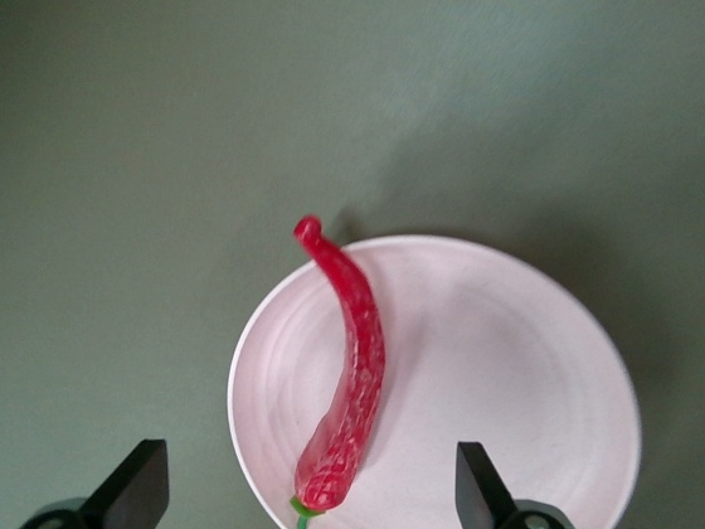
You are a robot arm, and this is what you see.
How much distance separates the camera from the spot at pixel column 278, row 182, in millimeters?
=> 250
How far is the red chili pepper at column 348, row 382 from where the picture was taken, in millimeters?
=> 233
which of the spot at pixel column 690, row 175 and the pale pink plate at column 505, row 375 does the camera see from farther away
=> pale pink plate at column 505, row 375
Depth estimate for the spot at pixel column 628, row 460, please. Measure in millimeters.
=> 218
